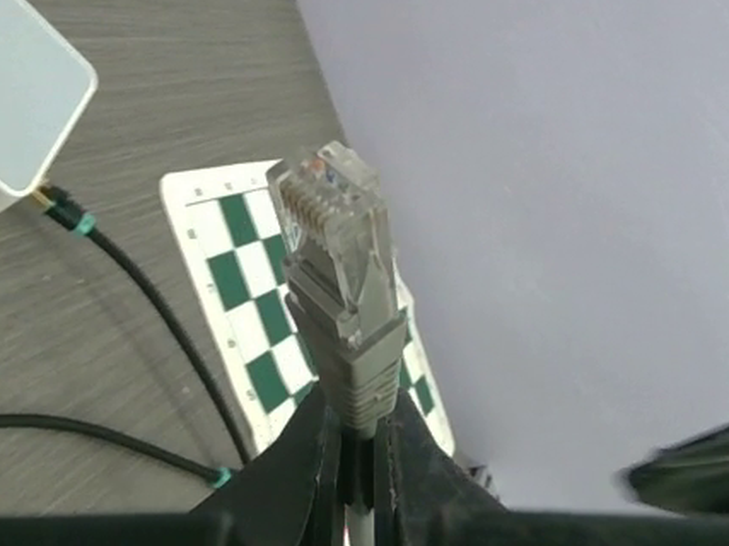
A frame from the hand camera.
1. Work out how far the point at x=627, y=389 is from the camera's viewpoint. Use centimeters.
The point at x=627, y=389 sits about 78.4 centimeters away.
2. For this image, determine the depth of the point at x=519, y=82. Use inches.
Close to 28.6 inches.
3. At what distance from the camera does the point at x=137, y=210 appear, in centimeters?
Roughly 43.9 centimeters from the viewpoint.
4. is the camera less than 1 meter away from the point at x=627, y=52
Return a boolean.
true
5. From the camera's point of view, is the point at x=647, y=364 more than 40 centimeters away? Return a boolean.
true
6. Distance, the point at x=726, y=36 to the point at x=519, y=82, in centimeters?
About 18.5 centimeters, straight-line.
